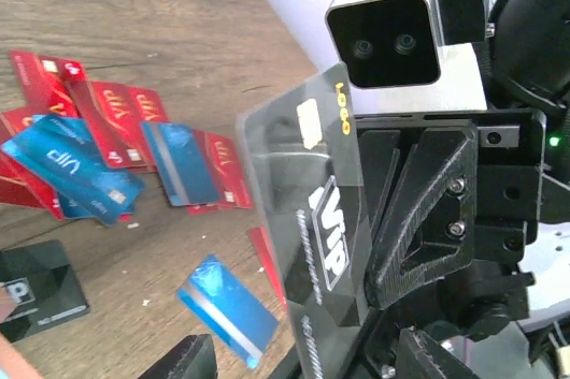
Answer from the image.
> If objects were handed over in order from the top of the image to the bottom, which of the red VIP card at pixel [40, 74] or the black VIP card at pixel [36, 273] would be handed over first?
The red VIP card
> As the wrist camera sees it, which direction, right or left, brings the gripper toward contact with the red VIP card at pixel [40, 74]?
Left
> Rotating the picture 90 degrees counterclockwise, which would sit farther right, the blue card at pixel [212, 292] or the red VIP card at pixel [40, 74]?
The blue card
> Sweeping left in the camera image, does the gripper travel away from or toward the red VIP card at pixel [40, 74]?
Toward
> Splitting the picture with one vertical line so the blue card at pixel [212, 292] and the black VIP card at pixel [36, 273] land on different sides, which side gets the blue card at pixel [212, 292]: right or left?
Right
